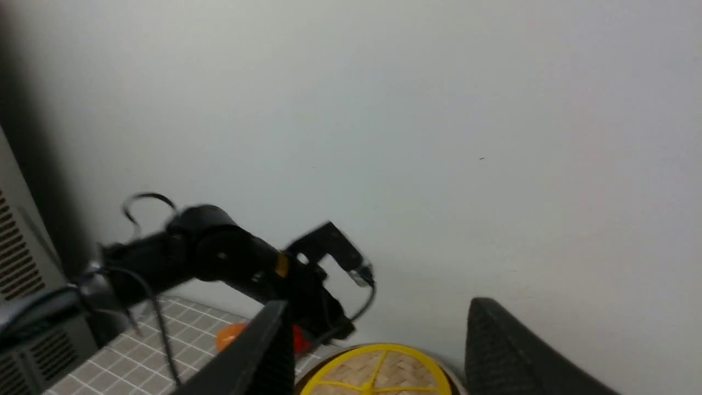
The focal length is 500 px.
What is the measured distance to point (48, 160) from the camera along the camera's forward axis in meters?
1.17

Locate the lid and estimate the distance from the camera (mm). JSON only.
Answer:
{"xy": [379, 373], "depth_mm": 739}

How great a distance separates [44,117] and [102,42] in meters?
0.34

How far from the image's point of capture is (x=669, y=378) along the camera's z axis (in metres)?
0.64

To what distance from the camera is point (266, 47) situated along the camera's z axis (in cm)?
68.9

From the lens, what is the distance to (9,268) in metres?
1.03

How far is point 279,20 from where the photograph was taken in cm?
65.8

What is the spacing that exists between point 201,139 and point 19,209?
50.6 centimetres

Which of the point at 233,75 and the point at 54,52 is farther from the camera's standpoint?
the point at 54,52

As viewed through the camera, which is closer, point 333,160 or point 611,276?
point 611,276

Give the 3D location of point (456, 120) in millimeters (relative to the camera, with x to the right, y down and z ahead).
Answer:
(115, -104, 606)

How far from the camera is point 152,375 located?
0.94 m

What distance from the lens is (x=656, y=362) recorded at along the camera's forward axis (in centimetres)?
63.3

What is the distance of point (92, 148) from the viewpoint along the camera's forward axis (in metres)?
1.05

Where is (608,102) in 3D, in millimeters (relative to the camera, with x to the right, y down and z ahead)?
(254, -107, 514)

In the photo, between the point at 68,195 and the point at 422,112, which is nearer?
the point at 422,112

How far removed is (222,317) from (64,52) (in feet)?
1.95

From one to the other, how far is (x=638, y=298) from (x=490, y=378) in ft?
1.95
